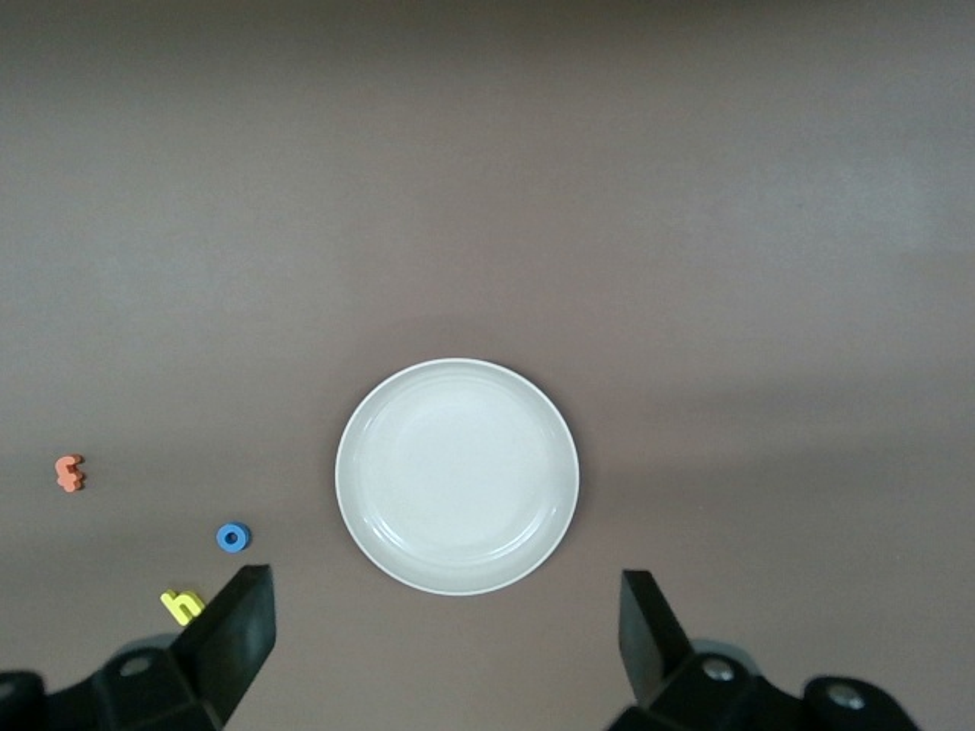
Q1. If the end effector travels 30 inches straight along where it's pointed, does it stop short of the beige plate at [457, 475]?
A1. No

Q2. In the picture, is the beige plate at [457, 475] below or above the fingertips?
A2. Above

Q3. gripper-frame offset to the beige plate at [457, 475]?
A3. 0.6 inches left / 2.8 inches down / 13.0 inches forward

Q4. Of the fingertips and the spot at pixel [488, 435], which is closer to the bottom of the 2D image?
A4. The fingertips

